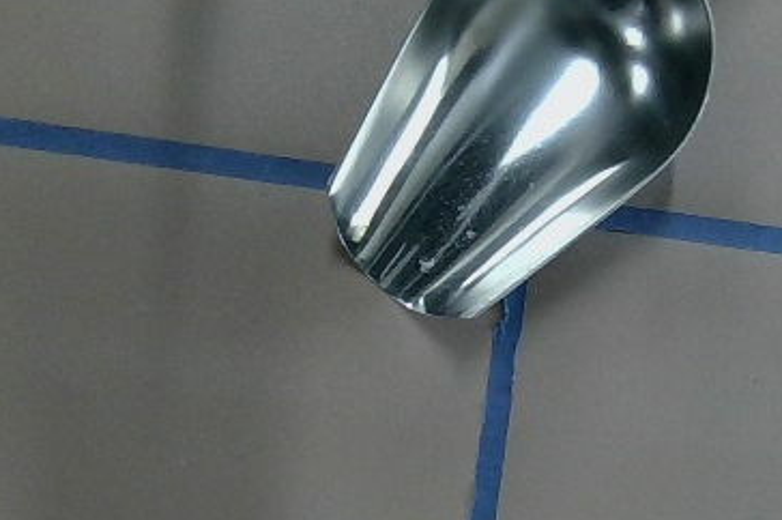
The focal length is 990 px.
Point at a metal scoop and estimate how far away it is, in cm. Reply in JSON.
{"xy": [548, 78], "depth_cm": 34.7}
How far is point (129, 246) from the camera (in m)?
0.364
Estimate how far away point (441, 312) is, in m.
0.359
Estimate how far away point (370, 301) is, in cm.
36.9
